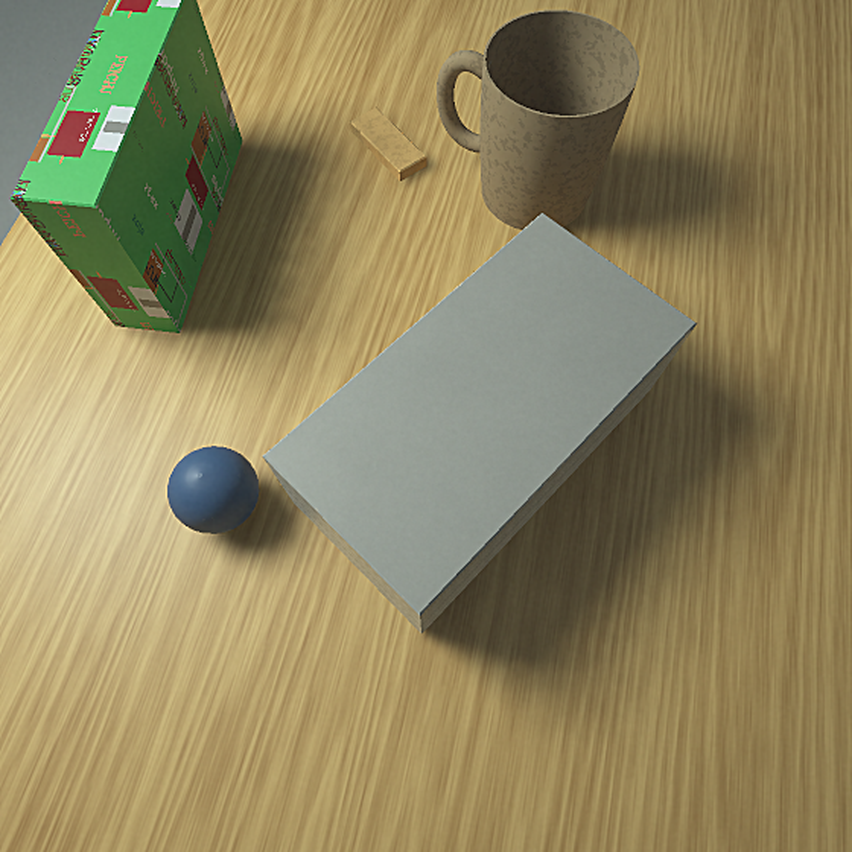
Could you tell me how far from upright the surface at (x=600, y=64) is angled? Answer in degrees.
2
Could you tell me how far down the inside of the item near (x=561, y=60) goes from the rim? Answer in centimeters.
7.7
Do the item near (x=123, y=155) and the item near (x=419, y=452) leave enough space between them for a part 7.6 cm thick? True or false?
True
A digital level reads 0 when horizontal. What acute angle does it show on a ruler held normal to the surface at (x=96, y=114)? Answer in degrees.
90
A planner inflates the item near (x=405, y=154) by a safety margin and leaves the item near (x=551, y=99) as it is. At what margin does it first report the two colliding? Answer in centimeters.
1.9
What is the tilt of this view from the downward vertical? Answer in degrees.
23
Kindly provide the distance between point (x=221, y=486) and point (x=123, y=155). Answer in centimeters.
14.8
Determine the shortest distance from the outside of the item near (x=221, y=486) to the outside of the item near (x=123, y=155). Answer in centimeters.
8.2
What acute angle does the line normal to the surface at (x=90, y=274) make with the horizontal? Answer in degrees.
0
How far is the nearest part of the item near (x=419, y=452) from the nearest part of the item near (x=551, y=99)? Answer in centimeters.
3.9
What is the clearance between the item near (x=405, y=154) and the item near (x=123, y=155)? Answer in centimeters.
6.8
